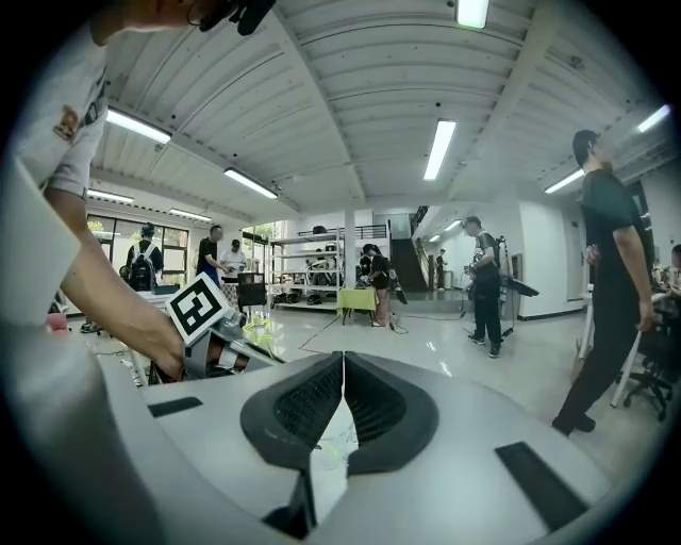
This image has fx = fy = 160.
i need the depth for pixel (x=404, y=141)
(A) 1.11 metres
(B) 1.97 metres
(B)

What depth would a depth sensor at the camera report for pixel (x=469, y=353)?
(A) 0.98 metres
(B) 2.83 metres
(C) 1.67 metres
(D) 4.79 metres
(C)

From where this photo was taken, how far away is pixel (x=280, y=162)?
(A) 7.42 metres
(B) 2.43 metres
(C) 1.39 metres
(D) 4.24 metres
(B)

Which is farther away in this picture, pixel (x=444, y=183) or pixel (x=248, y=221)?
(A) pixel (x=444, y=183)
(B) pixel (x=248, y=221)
(B)

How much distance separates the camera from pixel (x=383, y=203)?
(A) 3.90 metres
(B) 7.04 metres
(A)

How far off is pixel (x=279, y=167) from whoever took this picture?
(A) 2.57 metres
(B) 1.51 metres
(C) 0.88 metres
(A)

